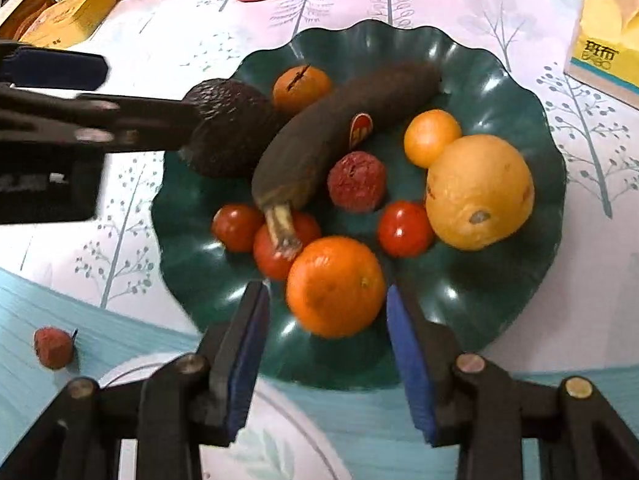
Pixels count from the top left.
Of the dark green scalloped plate seen at [505, 91] and the white floral plate seen at [278, 478], the one in front from the camera's view is the white floral plate.
When the small orange and the blackened banana are compared by camera distance, the farther is the blackened banana.
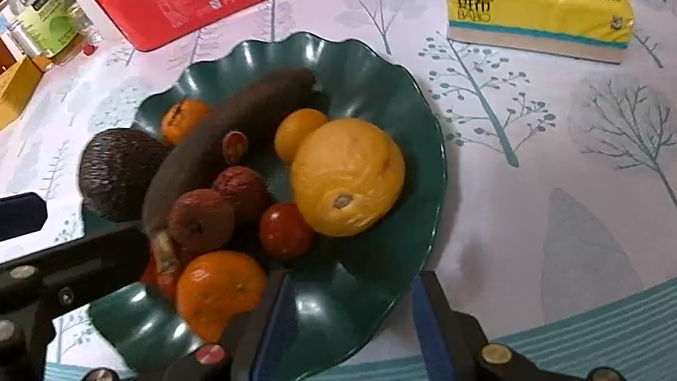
When the large yellow citrus and the dark green scalloped plate are compared by camera distance, the farther is the dark green scalloped plate.
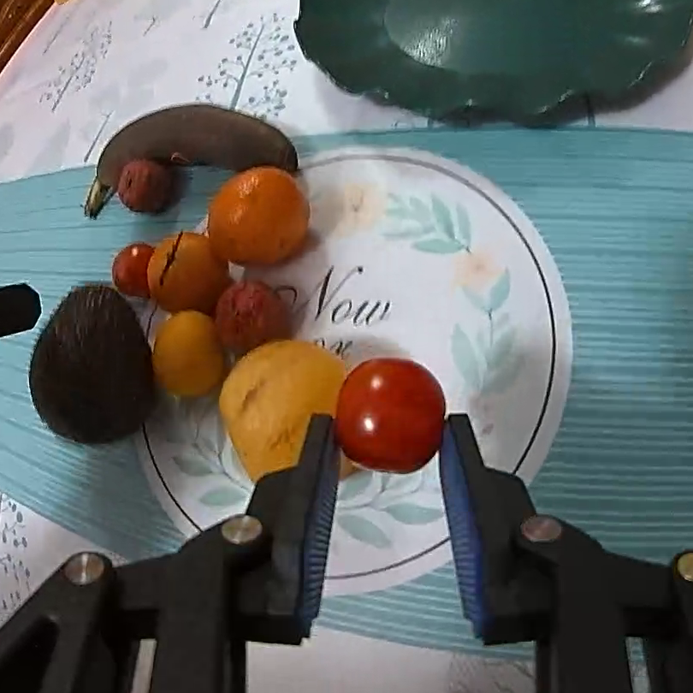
When the yellow citrus and the dark brown banana are compared by camera distance, the farther is the dark brown banana.
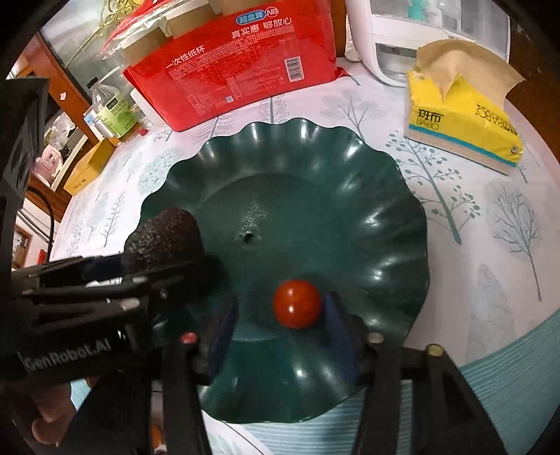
When the small red tomato and the avocado are compared by camera distance, the farther is the avocado.
